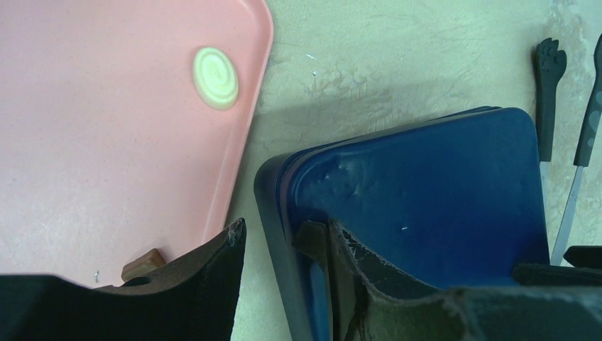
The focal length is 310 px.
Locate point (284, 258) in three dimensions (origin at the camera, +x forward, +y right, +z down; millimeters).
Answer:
(169, -12, 47)

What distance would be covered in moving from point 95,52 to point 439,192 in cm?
21.3

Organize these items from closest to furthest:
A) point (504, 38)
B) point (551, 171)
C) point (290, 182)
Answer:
point (290, 182), point (504, 38), point (551, 171)

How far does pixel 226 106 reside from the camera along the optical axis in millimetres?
191

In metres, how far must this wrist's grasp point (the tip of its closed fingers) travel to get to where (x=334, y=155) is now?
0.04

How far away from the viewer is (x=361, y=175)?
0.16 meters

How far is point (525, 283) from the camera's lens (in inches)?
7.60

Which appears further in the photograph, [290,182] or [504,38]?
[504,38]

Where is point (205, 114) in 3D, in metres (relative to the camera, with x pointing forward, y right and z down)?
(0.193, -0.063, -0.037)

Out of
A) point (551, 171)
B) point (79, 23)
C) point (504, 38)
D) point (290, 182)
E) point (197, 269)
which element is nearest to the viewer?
point (197, 269)

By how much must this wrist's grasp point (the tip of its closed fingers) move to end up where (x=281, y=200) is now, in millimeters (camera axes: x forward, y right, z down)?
(2, -4, -12)

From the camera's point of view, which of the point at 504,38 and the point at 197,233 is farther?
the point at 504,38

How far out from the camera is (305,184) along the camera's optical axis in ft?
0.48

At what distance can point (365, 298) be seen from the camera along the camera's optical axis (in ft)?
0.22

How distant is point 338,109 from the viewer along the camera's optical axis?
0.756 feet

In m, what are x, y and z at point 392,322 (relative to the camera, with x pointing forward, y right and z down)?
(0.048, 0.014, 0.024)

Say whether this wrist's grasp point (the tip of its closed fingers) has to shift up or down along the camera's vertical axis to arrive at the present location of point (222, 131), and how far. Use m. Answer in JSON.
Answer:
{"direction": "up", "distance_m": 0.052}

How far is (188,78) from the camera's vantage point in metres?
0.19

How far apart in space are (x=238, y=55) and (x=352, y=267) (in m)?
0.16

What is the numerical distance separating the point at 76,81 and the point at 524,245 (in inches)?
11.67

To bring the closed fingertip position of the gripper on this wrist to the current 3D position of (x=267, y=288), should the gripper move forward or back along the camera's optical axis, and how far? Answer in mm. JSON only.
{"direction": "forward", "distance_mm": 61}

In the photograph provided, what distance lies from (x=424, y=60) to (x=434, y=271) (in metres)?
0.18

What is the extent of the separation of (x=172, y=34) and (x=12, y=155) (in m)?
0.11

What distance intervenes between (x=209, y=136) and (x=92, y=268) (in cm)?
10.0

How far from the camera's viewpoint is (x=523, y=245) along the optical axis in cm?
20.4

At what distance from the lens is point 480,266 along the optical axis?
0.627 feet

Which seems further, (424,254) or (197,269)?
(424,254)
